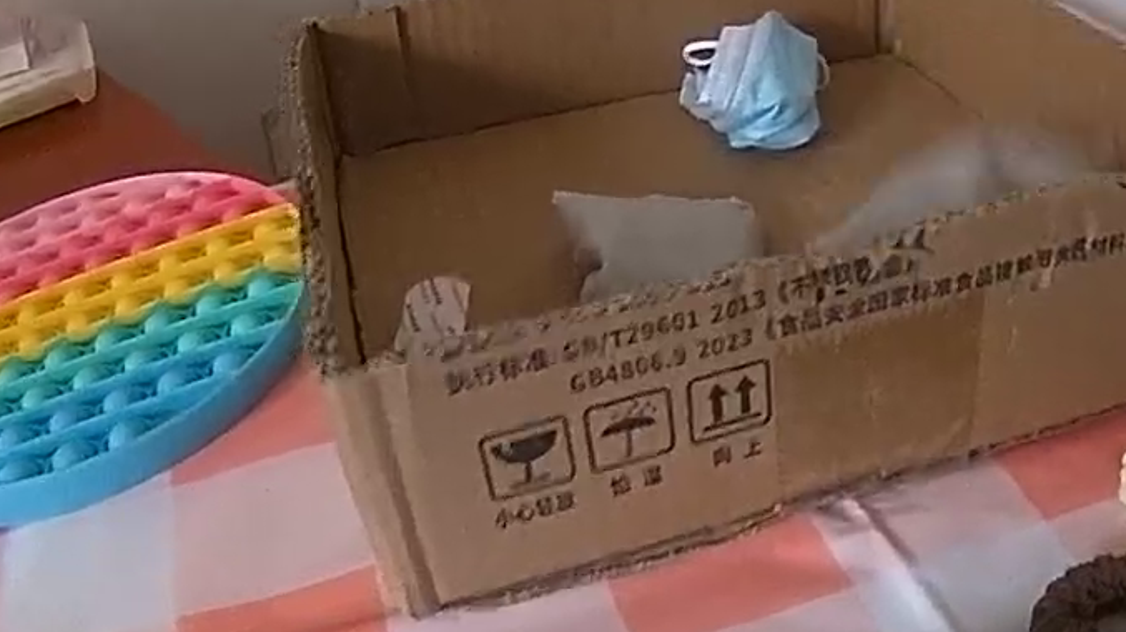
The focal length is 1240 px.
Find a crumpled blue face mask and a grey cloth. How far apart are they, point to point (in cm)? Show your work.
Crumpled blue face mask: pixel (760, 82), depth ≈ 42.4 cm
Grey cloth: pixel (649, 240), depth ≈ 36.0 cm
Difference across the image ≈ 7.3 cm
Depth difference = 42.4 - 36.0 = 6.4 cm
Distance = √(difference across the image² + depth difference²) = √(7.3² + 6.4²) = 9.7 cm
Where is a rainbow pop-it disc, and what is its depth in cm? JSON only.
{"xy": [75, 348], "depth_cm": 37.7}
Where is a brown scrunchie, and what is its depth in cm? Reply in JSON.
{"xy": [1106, 597], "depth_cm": 28.1}
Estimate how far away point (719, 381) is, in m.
0.285
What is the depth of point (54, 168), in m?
0.639
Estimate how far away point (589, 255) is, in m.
0.355
